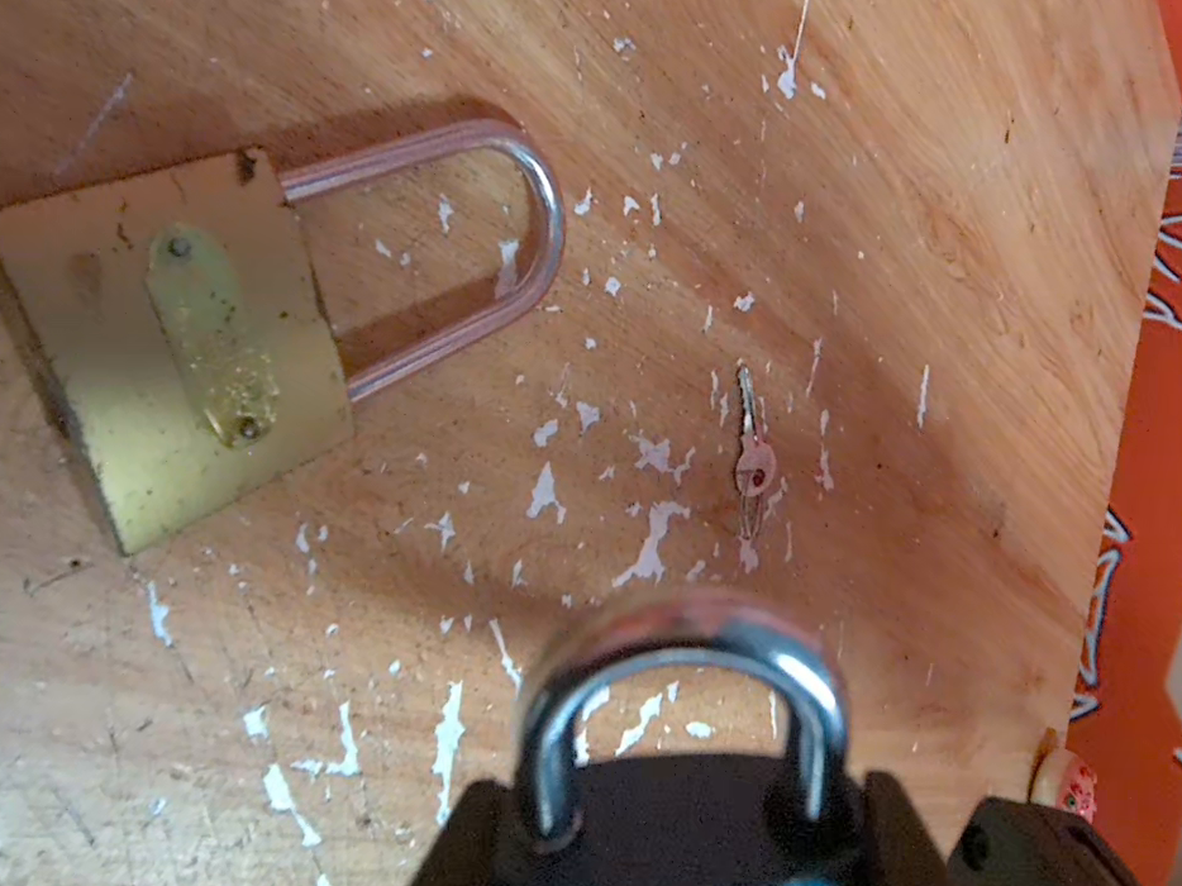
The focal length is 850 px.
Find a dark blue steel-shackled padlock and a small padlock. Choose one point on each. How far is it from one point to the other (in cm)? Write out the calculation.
Dark blue steel-shackled padlock: at (672, 862), depth ≈ 8.0 cm
Small padlock: at (158, 272), depth ≈ 14.2 cm
Difference in the image plane ≈ 10.3 cm
Depth difference = 14.2 - 8.0 = 6.2 cm
Distance = sqrt(difference in the image plane^2 + depth difference^2) = sqrt(10.3^2 + 6.2^2) = 12.0 cm
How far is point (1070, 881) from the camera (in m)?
0.155
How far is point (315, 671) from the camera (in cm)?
18.5
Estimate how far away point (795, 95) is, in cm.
30.8
